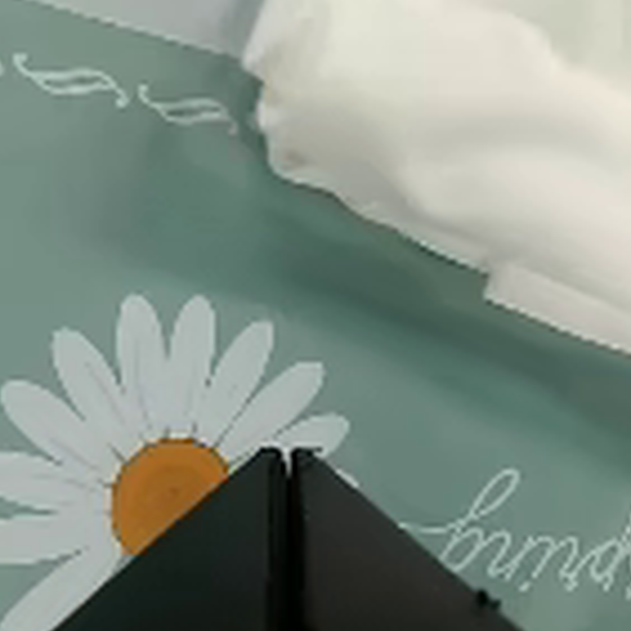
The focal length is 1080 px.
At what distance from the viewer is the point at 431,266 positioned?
1.156 ft

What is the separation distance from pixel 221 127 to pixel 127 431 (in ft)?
0.31

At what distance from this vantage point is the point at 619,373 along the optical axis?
0.39 m

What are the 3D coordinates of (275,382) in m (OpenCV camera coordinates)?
(-0.012, 0.020, 0.327)

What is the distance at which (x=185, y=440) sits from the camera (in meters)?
0.31

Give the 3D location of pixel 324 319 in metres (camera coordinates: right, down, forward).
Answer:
(0.003, 0.001, 0.335)

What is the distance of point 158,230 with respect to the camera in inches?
12.19

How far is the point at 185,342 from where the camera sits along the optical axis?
314 mm

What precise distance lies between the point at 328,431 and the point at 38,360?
93mm

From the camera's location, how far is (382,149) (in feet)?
1.09

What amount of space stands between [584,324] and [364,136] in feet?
0.36

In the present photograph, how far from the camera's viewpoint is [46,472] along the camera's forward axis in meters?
0.30

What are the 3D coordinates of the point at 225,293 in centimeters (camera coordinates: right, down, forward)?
(-2.7, -0.7, 31.9)

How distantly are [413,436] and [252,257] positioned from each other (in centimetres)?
8.1

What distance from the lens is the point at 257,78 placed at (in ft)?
1.06

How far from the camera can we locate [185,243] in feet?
1.03

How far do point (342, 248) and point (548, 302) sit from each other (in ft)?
0.26

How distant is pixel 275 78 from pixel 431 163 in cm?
5.5
